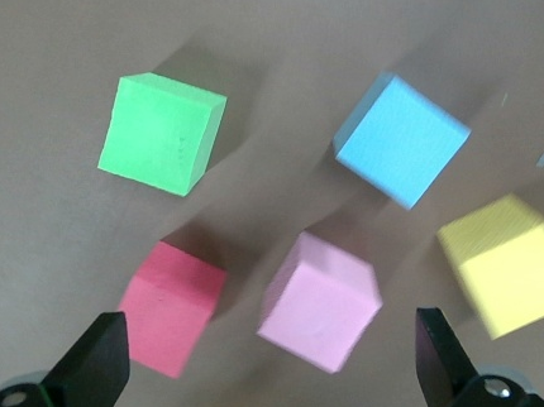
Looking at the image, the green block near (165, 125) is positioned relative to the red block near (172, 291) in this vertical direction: up.
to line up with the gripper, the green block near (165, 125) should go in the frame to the right.
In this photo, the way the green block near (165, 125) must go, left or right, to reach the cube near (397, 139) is right.
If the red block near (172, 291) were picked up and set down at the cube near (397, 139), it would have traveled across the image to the right.
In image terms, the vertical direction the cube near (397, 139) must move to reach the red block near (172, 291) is down.
